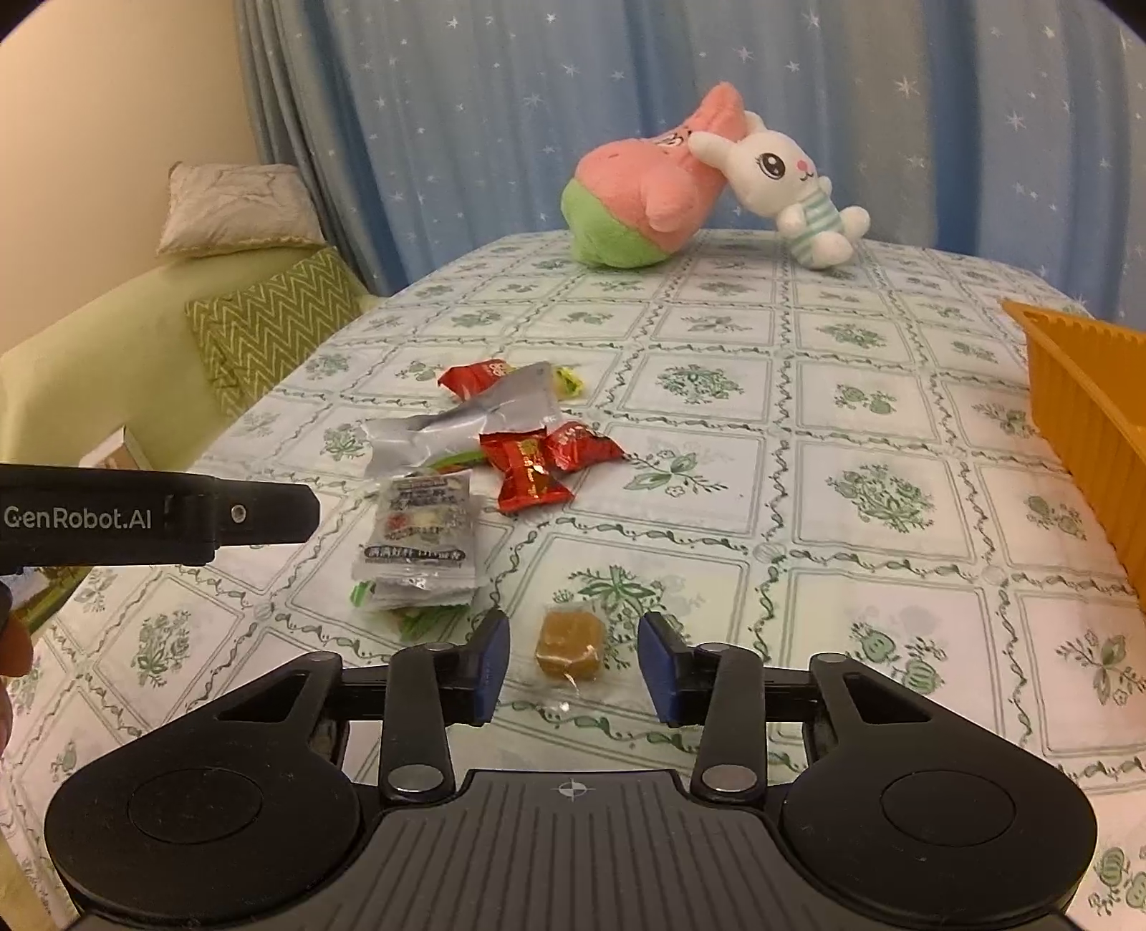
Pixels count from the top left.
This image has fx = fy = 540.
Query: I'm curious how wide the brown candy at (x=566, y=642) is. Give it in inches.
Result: approximately 0.9 inches
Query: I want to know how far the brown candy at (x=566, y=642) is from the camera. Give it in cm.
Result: approximately 16.7 centimetres
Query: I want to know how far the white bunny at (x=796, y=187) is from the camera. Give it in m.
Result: approximately 0.411 metres
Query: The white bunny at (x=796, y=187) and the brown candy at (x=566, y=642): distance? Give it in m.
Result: approximately 0.467 metres
